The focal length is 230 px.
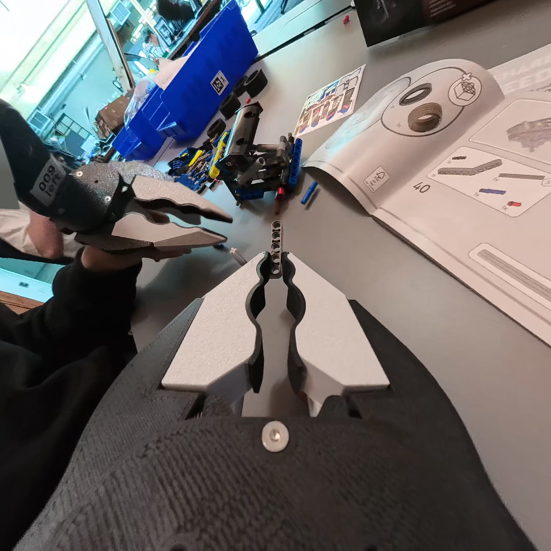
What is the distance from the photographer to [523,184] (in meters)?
0.117

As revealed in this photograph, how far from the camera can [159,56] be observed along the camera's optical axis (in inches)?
135.00

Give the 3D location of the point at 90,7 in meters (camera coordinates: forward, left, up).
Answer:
(0.998, 0.798, 1.156)

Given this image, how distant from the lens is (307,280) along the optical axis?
105mm

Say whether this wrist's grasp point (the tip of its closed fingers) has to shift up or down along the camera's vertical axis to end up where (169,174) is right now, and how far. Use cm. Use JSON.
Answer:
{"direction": "up", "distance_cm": 18.7}

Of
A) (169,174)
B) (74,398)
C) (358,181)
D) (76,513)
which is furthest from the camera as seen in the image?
(169,174)

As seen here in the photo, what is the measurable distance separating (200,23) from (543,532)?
11.991 ft

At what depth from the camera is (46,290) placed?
11.642 ft

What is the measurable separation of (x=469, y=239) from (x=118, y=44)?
4.812ft

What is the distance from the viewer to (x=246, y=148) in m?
0.200

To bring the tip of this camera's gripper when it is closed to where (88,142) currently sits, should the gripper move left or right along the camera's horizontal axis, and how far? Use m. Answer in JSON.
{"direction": "left", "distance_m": 3.494}

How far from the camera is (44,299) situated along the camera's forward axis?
336.8 cm

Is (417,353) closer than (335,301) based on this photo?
No

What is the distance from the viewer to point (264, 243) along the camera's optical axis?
229mm

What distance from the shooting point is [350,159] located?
172 millimetres

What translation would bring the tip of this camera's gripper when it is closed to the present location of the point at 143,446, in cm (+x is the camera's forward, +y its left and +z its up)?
(-10.5, 2.7, -5.0)

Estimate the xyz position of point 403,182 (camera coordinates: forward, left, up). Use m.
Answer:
(0.160, -0.089, 0.065)

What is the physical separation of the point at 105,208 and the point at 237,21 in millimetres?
590

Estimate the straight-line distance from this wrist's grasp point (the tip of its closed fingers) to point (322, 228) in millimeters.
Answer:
61

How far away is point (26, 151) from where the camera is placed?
170 mm

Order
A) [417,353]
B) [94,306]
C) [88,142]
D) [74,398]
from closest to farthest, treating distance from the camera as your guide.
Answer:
[417,353] < [74,398] < [94,306] < [88,142]

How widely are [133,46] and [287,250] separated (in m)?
5.655

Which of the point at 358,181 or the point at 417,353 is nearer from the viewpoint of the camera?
the point at 417,353

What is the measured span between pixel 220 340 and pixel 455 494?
0.210 feet

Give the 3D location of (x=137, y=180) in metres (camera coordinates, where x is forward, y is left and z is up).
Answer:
(0.224, 0.134, 0.092)

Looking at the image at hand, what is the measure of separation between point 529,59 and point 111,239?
336mm

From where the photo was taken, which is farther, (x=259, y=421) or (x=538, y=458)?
(x=538, y=458)
